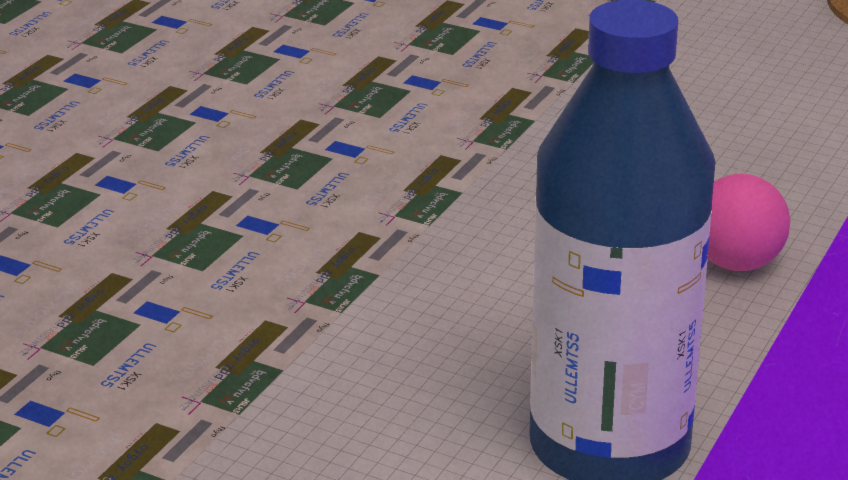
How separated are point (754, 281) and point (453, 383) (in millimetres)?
152

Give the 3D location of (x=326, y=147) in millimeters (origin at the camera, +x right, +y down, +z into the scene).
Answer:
(-145, -138, 2782)

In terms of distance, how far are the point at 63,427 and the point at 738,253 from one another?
153.2 centimetres

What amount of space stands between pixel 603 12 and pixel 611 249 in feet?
0.267

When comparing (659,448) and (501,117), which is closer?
(659,448)

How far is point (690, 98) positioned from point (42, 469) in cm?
135.7

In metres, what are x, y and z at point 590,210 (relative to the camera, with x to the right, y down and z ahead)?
(0.057, -0.010, 0.640)

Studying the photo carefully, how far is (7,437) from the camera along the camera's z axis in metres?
2.197

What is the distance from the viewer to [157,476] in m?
2.134

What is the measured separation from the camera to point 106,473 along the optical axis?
2139 millimetres

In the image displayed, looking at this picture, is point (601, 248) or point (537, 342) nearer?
point (601, 248)

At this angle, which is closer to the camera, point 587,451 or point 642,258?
point 642,258

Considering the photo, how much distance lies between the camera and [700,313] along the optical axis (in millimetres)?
682

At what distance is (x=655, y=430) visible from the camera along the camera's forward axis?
69.0 cm

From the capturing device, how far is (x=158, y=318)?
240.4 centimetres

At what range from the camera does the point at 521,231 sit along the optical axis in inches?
33.72

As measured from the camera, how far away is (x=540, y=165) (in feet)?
2.153
